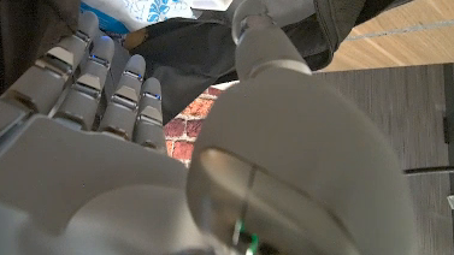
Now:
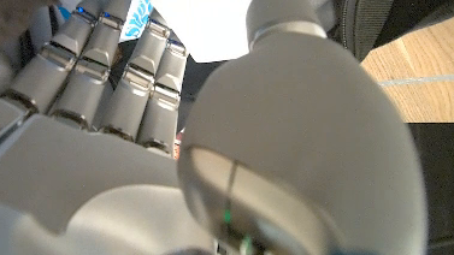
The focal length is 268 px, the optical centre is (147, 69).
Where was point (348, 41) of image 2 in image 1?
[327, 23]
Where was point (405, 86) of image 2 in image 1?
[439, 30]
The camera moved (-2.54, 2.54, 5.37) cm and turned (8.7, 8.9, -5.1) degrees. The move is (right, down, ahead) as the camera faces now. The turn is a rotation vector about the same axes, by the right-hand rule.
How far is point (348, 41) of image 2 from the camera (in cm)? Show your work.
In image 1: (327, 23)
Lens distortion: small
With the camera's turn undone = (327, 23) rotated by (-8.7, -8.9, 5.1) degrees = (272, 79)
Shift in x = 272 - 348 = -76 px
Pixels from centre = 272 - 147 = 125 px
Depth = (focal length · move right - pixels from centre · move ahead) / shift = (268 · (-2.54) - 125 · 5.37) / (-76) = (-680.72 - 671.25) / (-76) = -1351.97 / (-76) = 17.8 cm
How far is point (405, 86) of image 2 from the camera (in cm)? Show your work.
In image 1: (439, 30)
Lens distortion: small
With the camera's turn undone = (439, 30) rotated by (-8.7, -8.9, 5.1) degrees = (360, 94)
Shift in x = 360 - 405 = -45 px
Pixels from centre = 360 - 147 = 213 px
Depth = (focal length · move right - pixels from centre · move ahead) / shift = (268 · (-2.54) - 213 · 5.37) / (-45) = (-680.72 - 1143.81) / (-45) = -1824.53 / (-45) = 40.5 cm
